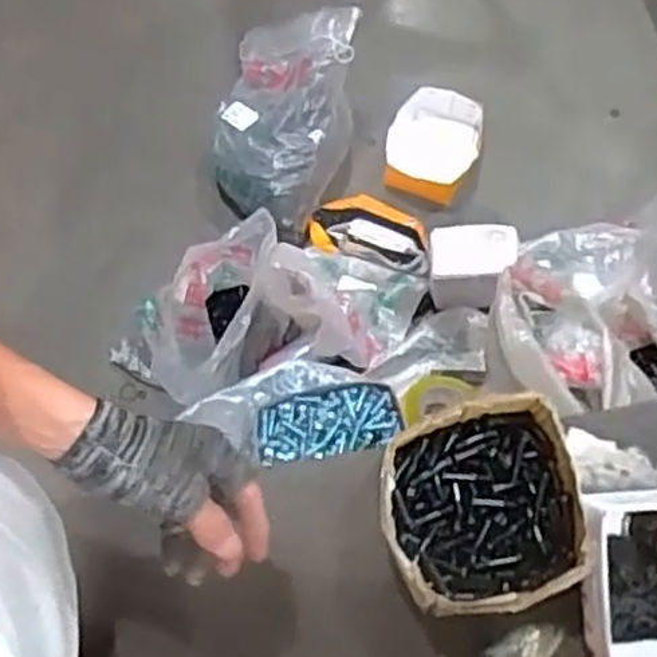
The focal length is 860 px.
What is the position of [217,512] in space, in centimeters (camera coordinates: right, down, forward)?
(-7.2, 12.0, 57.3)

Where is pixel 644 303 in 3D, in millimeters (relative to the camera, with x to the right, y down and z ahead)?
(442, -35, 1211)

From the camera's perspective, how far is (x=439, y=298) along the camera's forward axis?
140.4 centimetres

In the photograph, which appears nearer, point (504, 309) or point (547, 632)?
point (547, 632)

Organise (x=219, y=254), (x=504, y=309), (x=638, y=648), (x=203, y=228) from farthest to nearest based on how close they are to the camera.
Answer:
(x=203, y=228) > (x=219, y=254) > (x=504, y=309) > (x=638, y=648)

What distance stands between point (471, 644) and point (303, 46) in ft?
3.399

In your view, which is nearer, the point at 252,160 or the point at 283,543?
the point at 283,543

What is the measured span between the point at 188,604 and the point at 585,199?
1.137 meters

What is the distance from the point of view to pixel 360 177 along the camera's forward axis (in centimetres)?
152.3

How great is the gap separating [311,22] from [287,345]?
0.538 meters

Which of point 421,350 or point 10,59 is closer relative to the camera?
point 421,350

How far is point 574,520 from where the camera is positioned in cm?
67.3

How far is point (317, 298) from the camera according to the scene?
1312mm

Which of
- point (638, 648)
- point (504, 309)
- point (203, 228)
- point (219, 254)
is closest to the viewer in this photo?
point (638, 648)

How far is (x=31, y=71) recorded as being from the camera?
1672 millimetres

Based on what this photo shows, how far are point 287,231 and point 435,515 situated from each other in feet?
2.762

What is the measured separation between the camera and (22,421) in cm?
52.2

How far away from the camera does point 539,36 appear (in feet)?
5.626

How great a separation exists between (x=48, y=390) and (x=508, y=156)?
1261 millimetres

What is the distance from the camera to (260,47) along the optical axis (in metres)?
1.527

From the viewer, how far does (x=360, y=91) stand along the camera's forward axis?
1650mm

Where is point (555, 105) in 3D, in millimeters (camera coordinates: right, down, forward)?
(439, -431, 1650)

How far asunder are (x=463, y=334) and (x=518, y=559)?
0.691 metres
